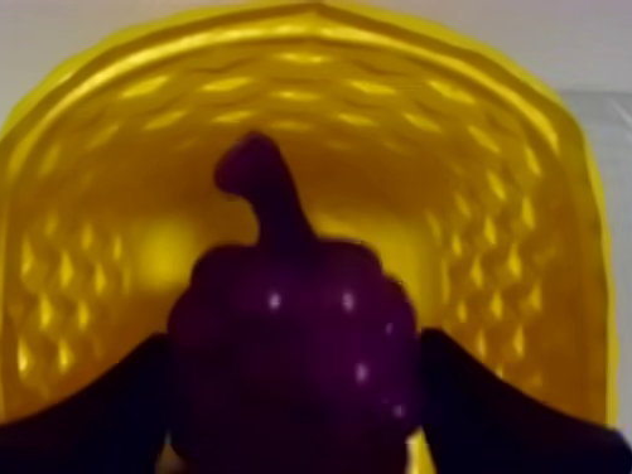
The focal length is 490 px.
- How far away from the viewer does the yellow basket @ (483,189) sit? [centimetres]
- I'd say 17.4 centimetres.
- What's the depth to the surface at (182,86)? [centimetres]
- That's 15.0 centimetres.
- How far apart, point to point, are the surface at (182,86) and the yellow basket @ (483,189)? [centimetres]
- ~11.3 centimetres
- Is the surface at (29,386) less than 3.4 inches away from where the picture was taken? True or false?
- False.
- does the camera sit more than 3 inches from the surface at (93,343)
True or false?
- True.
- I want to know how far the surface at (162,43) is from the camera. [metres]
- Somewhere near 0.131 metres.
